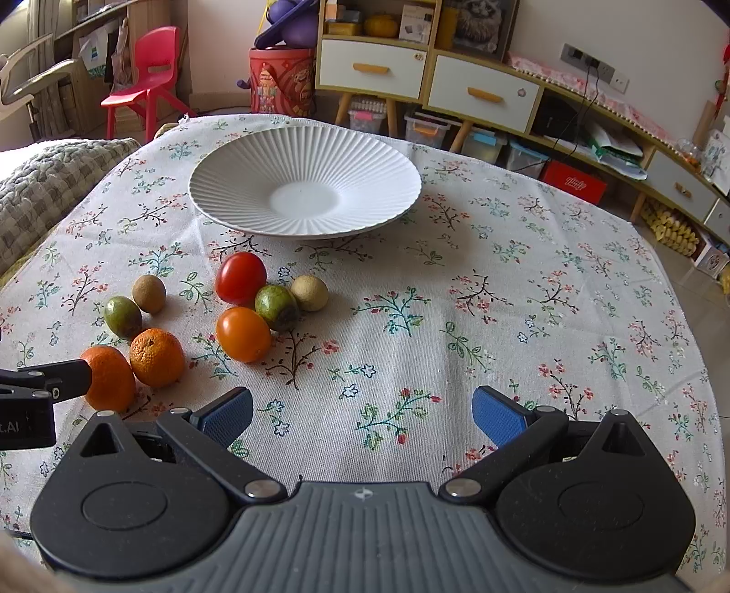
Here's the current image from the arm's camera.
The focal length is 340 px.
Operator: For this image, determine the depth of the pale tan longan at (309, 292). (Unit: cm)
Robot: roughly 22.1 centimeters
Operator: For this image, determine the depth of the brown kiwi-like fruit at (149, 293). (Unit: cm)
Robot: roughly 20.4 centimeters
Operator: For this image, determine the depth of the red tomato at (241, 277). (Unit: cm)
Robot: roughly 21.3 centimeters
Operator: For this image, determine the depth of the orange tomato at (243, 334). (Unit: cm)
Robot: roughly 19.0 centimeters
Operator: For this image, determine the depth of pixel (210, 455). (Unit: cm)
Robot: roughly 6.1 centimeters
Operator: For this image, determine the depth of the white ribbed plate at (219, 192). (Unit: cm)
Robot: roughly 26.7 centimeters
